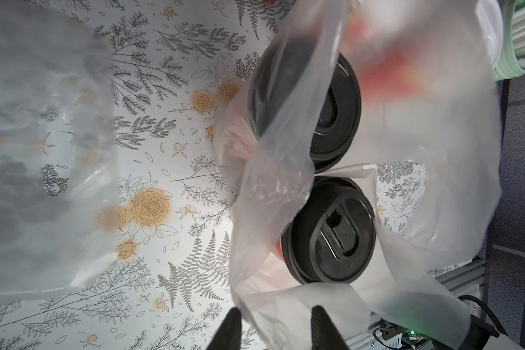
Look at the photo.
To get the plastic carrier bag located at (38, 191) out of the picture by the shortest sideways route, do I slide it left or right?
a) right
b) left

b

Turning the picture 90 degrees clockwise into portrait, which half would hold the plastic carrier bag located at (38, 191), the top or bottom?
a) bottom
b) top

b

